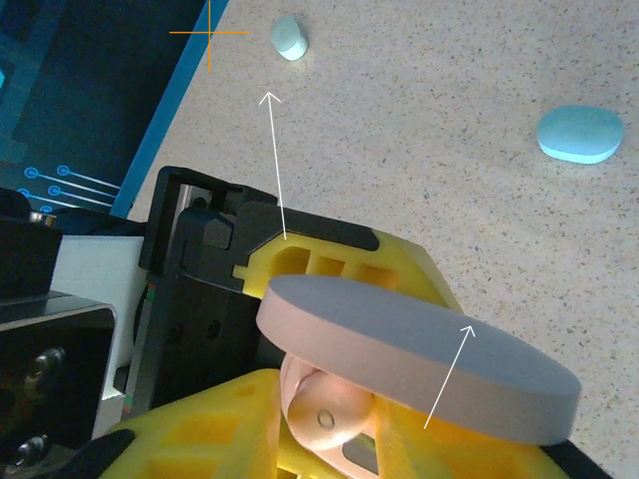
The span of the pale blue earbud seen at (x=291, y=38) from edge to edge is 0.041 m.
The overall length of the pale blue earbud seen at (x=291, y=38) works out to 0.057 m.
